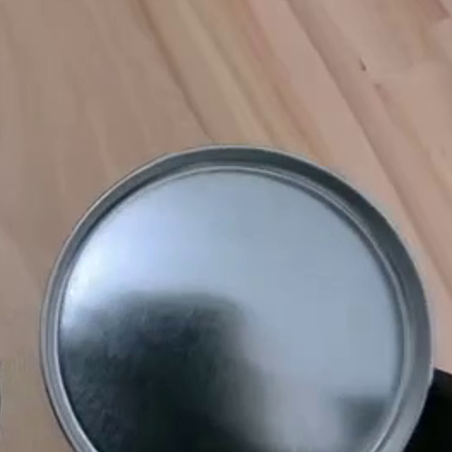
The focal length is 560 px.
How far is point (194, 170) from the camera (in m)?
0.096
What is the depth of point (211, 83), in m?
0.361
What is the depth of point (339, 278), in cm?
9.4
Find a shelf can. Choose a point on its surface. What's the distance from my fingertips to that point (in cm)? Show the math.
Where the fingertips would meet: pixel (202, 381), depth ≈ 10.9 cm
Shelf can: pixel (238, 333), depth ≈ 9.2 cm
Forward = object depth - fingertip depth = 9.2 - 10.9 = -1.7 cm
Right of the fingertips ≈ 0.4 cm
Down from the fingertips ≈ -1.1 cm
Straight-line distance = √(forward² + right² + down²) = √((-1.7)² + 0.4² + (-1.1)²) = 2.1 cm
